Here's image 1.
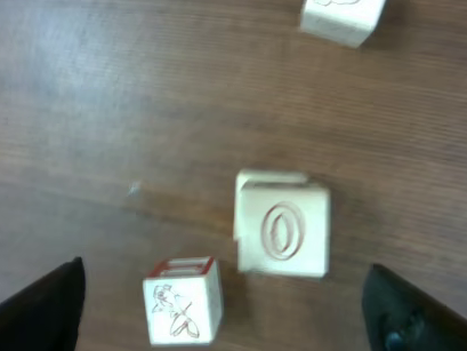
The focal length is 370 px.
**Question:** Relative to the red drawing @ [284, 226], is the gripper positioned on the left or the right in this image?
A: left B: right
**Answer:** A

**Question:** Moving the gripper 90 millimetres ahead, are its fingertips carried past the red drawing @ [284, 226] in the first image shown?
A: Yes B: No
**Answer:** A

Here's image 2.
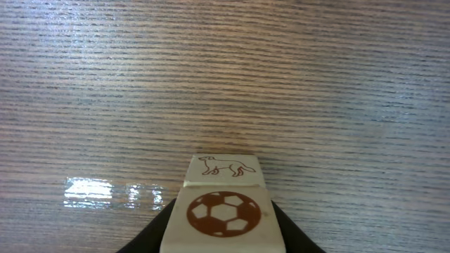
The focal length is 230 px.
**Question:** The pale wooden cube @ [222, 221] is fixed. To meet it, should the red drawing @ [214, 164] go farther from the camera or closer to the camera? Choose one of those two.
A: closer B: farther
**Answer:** A

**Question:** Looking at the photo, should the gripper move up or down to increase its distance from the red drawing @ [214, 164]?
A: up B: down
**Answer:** B

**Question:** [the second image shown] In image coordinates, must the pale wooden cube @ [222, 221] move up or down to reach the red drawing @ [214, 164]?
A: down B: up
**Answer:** B

